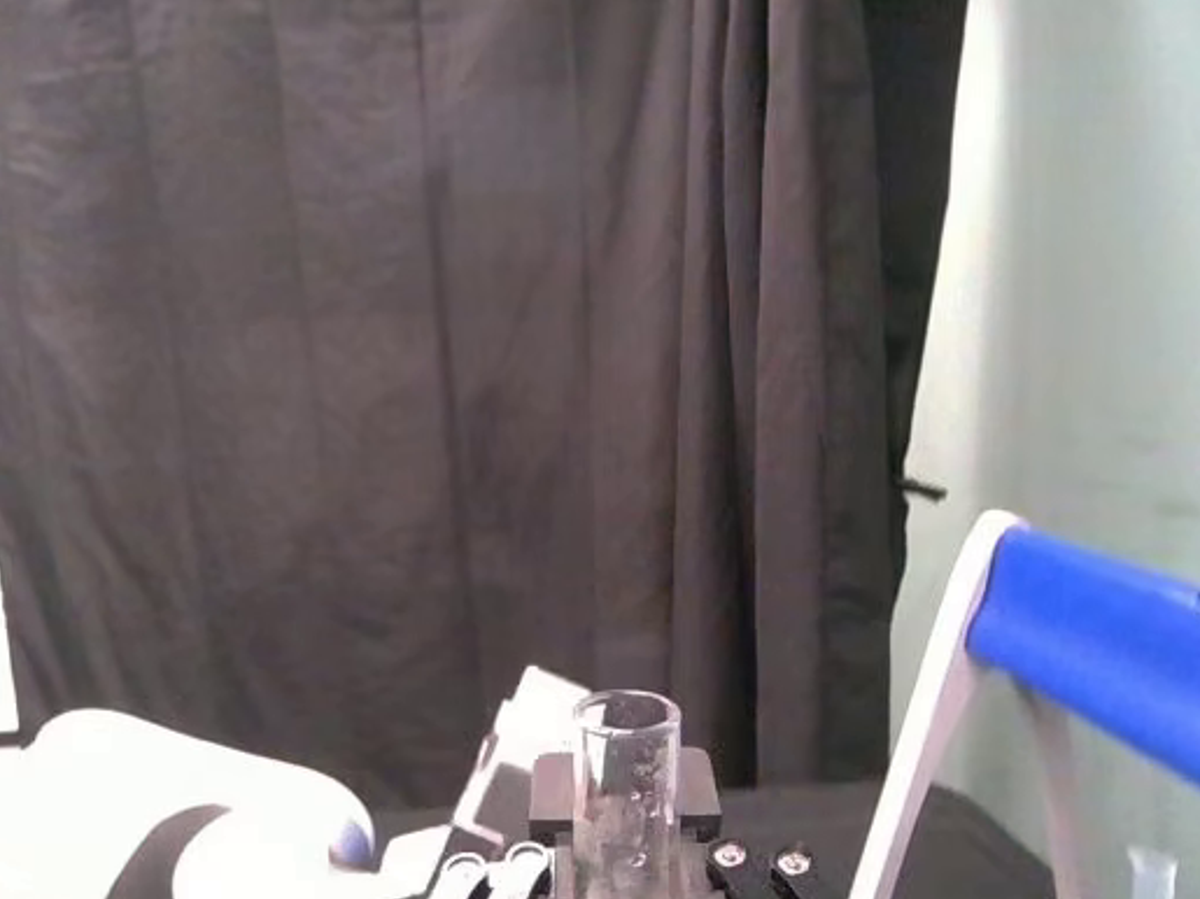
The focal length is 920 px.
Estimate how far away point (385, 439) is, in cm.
120.7
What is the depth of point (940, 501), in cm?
124.9
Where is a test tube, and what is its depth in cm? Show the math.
Position in the image: (627, 839)
Endpoints: (573, 829), (676, 828)
Size in pixels = √((676 − 573)² + (829 − 828)²) = 103 px
Real size ≈ 1.6 cm
Depth = focal length × real size / size in pixels = 920 × 1.6 / 103 = 14.3 cm
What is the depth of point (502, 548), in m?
1.217
